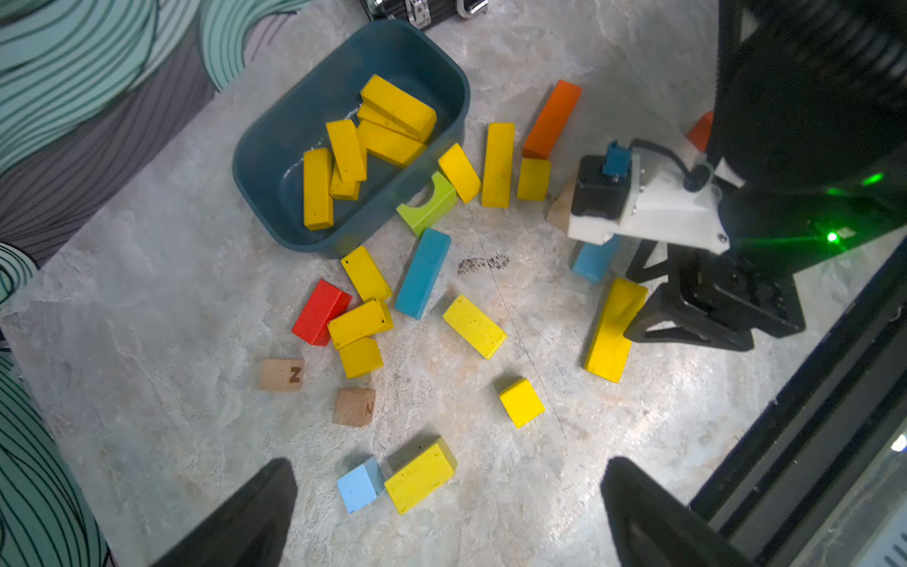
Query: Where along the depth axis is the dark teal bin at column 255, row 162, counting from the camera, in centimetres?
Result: Approximately 34.6 centimetres.
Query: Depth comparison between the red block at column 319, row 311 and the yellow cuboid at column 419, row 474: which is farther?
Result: The red block, by depth.
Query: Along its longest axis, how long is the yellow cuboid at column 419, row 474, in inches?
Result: 2.5 inches end to end.
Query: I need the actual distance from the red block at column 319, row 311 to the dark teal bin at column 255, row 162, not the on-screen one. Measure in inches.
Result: The distance is about 6.8 inches.
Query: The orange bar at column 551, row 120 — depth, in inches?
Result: 13.5 inches or so.
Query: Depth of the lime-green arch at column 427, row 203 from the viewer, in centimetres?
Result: 32.8 centimetres, roughly.
